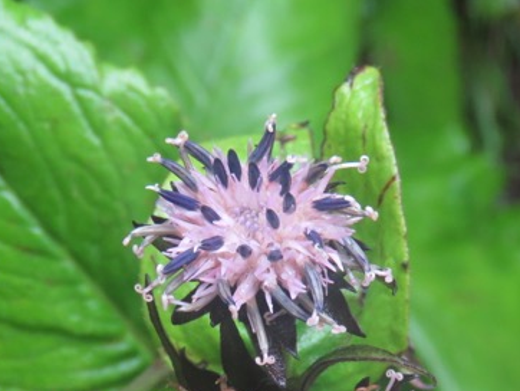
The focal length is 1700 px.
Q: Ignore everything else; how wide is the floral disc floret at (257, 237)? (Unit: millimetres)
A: 19
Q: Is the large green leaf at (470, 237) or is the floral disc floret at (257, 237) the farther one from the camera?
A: large green leaf
